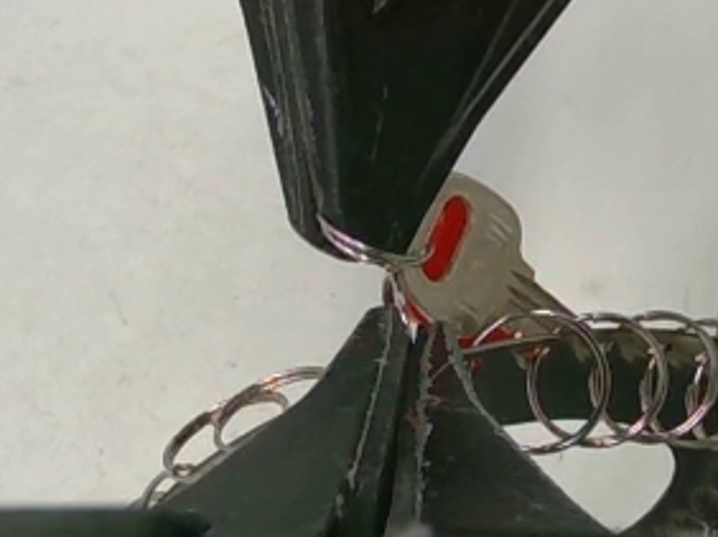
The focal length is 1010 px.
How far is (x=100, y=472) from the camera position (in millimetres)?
478

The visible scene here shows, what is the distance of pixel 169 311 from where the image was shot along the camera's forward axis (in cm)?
52.2

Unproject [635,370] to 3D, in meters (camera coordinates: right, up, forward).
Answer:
(0.044, -0.016, 0.158)

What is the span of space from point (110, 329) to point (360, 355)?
42.0cm

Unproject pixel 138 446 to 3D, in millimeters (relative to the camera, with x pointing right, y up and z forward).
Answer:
(-102, -83, 481)

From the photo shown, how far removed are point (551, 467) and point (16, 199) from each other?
13.81 inches

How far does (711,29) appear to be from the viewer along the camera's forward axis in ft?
1.798

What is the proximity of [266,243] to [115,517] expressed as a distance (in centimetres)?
50.0

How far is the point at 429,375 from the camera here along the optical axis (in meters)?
0.116

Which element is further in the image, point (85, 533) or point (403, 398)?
point (403, 398)

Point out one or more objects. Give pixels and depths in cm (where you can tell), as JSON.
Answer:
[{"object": "red-headed key", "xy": [472, 250], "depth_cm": 16.0}, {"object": "keyring", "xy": [678, 377]}]

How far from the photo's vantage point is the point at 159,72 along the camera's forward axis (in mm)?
635

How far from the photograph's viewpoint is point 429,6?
15.0 cm

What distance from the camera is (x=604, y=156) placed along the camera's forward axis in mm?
514

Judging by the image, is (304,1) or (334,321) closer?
(304,1)

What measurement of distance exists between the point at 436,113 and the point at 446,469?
0.078 m

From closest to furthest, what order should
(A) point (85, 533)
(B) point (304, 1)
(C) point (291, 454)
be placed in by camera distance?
(A) point (85, 533), (C) point (291, 454), (B) point (304, 1)

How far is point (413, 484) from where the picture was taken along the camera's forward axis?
0.085 meters
